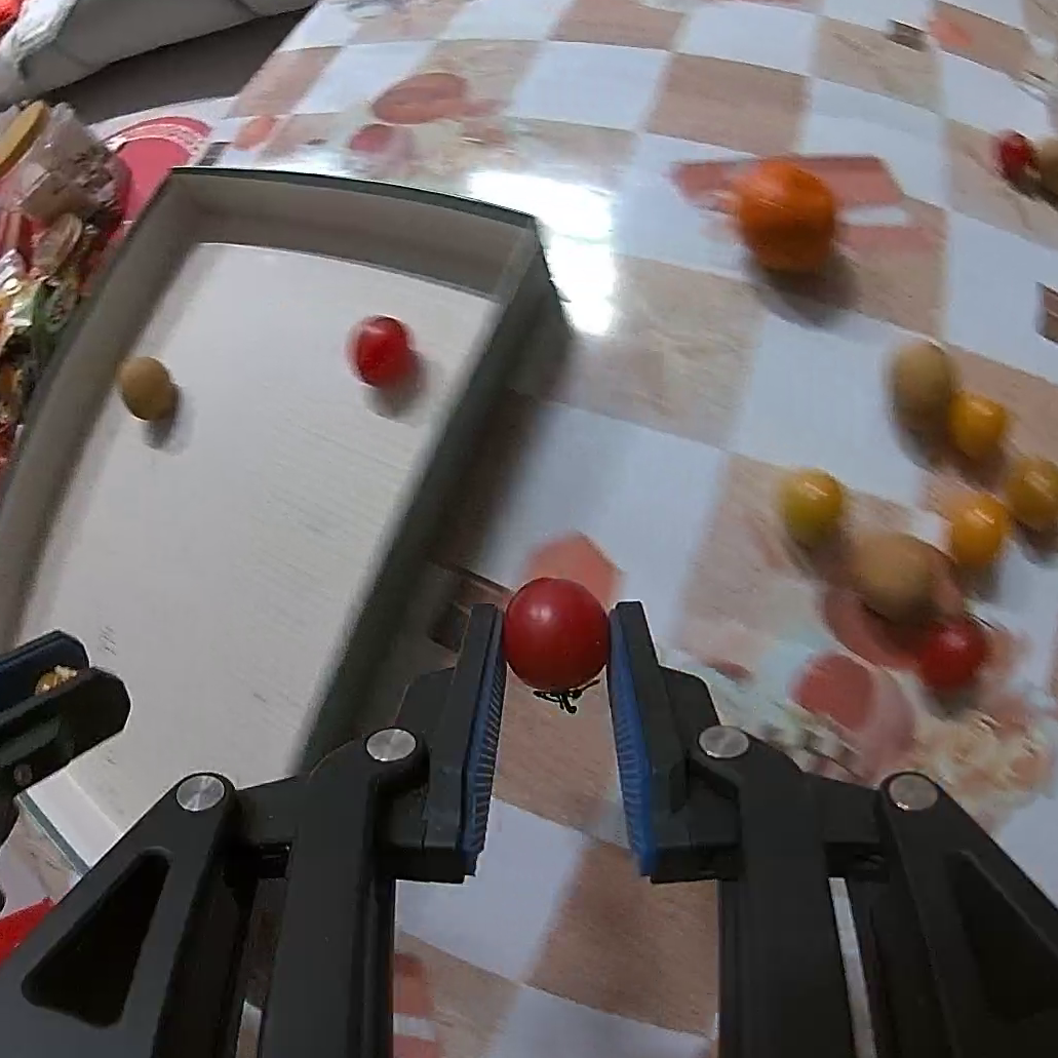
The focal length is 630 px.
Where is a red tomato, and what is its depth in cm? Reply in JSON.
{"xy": [555, 633], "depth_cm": 11.0}
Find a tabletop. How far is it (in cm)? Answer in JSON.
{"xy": [774, 23], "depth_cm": 24.7}
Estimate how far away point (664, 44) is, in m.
0.252
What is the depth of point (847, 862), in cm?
6.4
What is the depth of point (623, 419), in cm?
20.2
